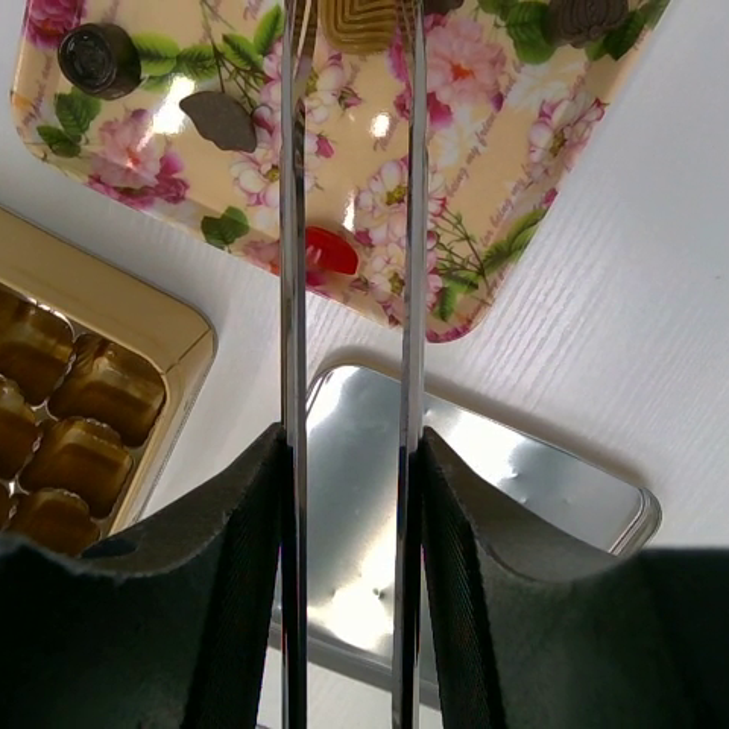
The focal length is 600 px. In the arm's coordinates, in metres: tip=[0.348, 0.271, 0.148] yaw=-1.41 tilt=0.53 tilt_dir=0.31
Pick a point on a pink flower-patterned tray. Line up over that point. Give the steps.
Pink flower-patterned tray: at (517, 102)
Going straight down, the gripper lands at: (379, 317)
Offset right in the picture ≈ 0.051 m
Offset up in the picture ≈ 0.086 m
Picture right, in the arm's axes = (cos(yaw), sin(yaw)) = (cos(-1.41), sin(-1.41)) = (0.160, -0.987)
Picture up, in the arm's axes = (-sin(yaw), cos(yaw)) = (0.987, 0.160)
Move = offset right × picture right + offset up × picture up = 0.051 × (0.160, -0.987) + 0.086 × (0.987, 0.160) = (0.093, -0.037) m
Goal = tip + move = (0.348, 0.271) + (0.093, -0.037) = (0.441, 0.234) m
Length of the move = √(0.093² + (-0.037)²) = 0.100 m
Already lined up (within 0.02 m)? 0.100 ≥ 0.02, so no
